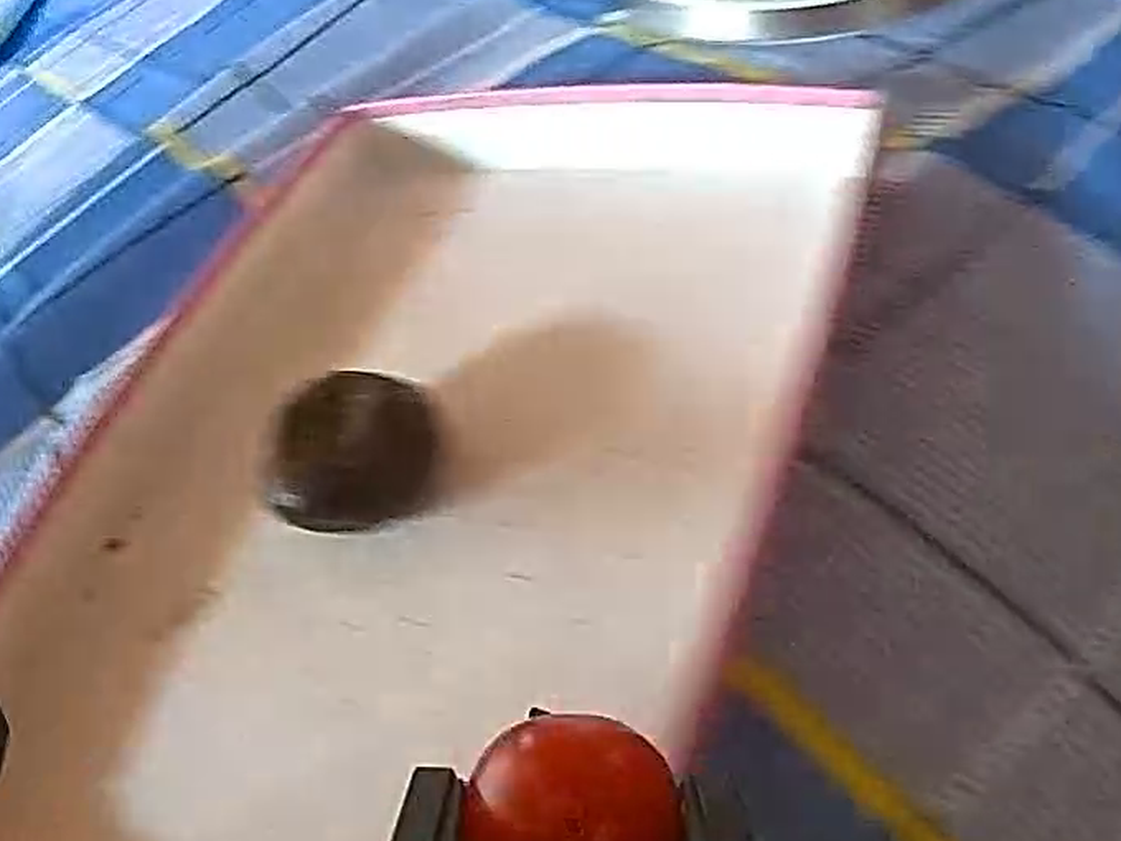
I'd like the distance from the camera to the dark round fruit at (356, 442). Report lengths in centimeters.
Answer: approx. 23.2 centimeters
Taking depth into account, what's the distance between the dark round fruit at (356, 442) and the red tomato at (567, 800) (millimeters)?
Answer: approx. 143 millimeters
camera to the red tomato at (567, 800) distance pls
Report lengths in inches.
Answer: approx. 4.2 inches
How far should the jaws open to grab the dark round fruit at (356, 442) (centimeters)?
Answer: approx. 4.1 centimeters
